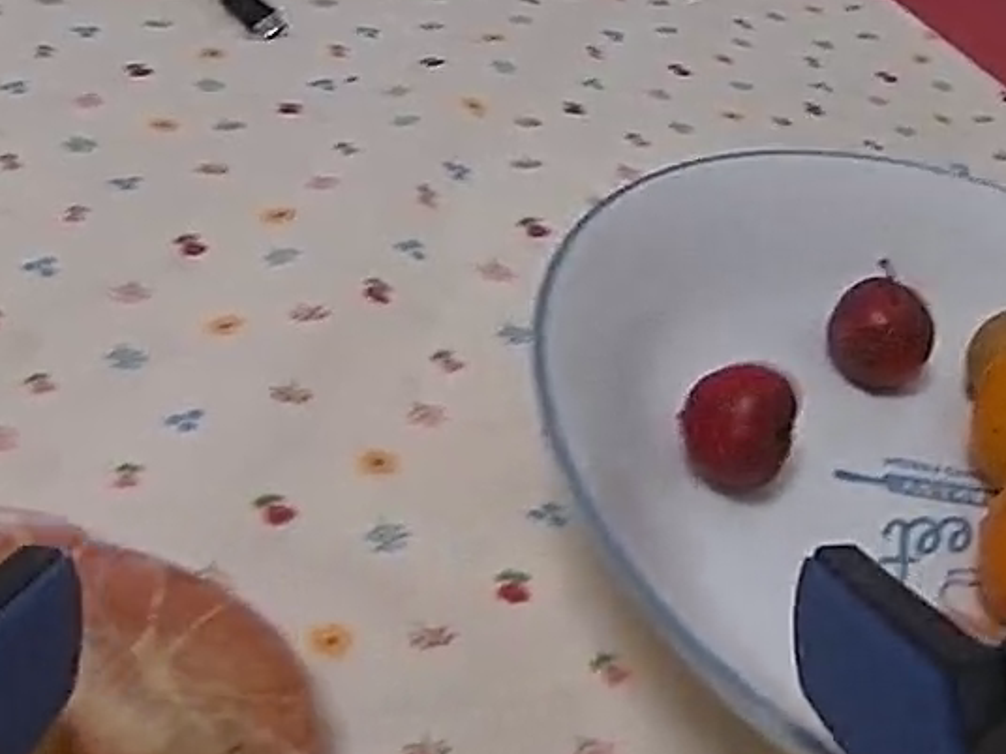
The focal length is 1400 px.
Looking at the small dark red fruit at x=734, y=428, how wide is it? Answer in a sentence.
A grasp on the small dark red fruit at x=734, y=428 requires a jaw opening of about 0.023 meters.
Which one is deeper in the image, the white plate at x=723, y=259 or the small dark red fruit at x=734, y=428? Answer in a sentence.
As for the small dark red fruit at x=734, y=428 and the white plate at x=723, y=259, the farther away is the white plate.
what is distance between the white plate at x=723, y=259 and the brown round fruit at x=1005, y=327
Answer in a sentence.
Going straight from the white plate at x=723, y=259 to the brown round fruit at x=1005, y=327 covers 0.069 meters.
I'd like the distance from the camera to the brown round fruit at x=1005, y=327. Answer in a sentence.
The distance between the lens and the brown round fruit at x=1005, y=327 is 0.306 meters.
